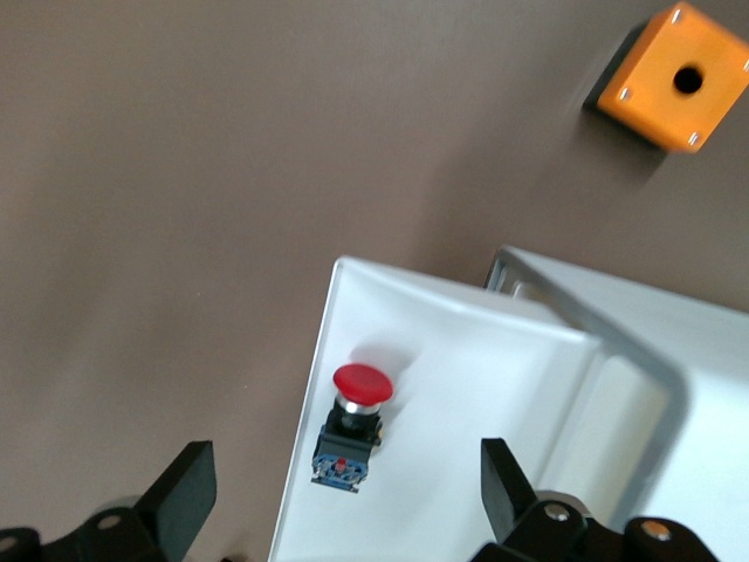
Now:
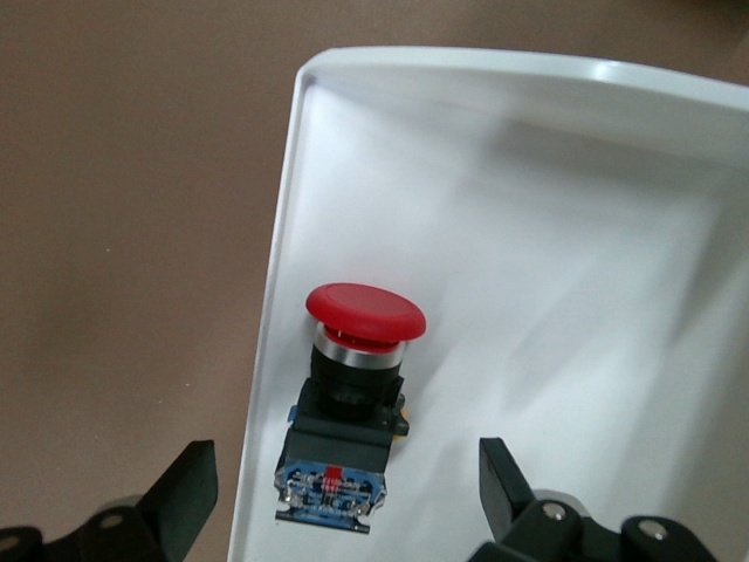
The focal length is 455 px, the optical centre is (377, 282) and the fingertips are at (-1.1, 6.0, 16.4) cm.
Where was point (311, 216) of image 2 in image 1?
[338, 329]
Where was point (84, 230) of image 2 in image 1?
[183, 279]
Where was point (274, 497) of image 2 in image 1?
[311, 470]
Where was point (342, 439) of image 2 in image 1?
[347, 445]
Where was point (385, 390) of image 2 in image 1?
[370, 423]
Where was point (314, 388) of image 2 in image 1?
[335, 418]
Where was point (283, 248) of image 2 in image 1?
[323, 343]
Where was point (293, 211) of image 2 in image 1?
[328, 326]
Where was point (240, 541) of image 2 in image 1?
[290, 492]
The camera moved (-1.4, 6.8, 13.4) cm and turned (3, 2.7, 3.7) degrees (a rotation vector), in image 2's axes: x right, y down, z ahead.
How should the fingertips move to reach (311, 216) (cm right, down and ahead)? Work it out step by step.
In image 1: (338, 329)
Lens distortion: small
Without the rotation = (338, 329) rotated by (-3, -2.7, -3.7) degrees = (320, 357)
Parallax in y = 357 − 216 = 141 px
Pixels from centre = 357 − 282 = 75 px
Depth = (focal length × move down − pixels from centre × move ahead) ÷ parallax = (455 × 6.8 − 75 × 13.4) ÷ 141 = (3094 − 1005) ÷ 141 = 2089 ÷ 141 = 14.8 cm
Right of the camera = (x − centre x) × depth ÷ focal length = (311 − 377) × 14.8 ÷ 455 = -2.1 cm
Down from the camera = (y − centre y) × depth ÷ focal length = (216 − 282) × 14.8 ÷ 455 = -2.1 cm
Offset = (right, down, depth) − fingertips = (-2.1, -2.1, 14.8) − (-1.1, 6.0, 16.4) = (-1.0, -8.1, -1.6) cm
Between the fingers? no
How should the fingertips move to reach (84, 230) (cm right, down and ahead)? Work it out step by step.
In image 1: (183, 279)
Lens distortion: small
Without the rotation = (183, 279) rotated by (-3, -2.7, -3.7) degrees = (158, 317)
Parallax in y = 317 − 230 = 87 px
Pixels from centre = 317 − 282 = 35 px
Depth = (focal length × move down − pixels from centre × move ahead) ÷ parallax = (455 × 6.8 − 35 × 13.4) ÷ 87 = (3094 − 469) ÷ 87 = 2625 ÷ 87 = 30.2 cm
Right of the camera ≈ -19.7 cm
Down from the camera ≈ -3.5 cm
Offset = (right, down, depth) − fingertips = (-19.7, -3.5, 30.2) − (-1.1, 6.0, 16.4) = (-18.6, -9.5, 13.8) cm
Between the fingers? no
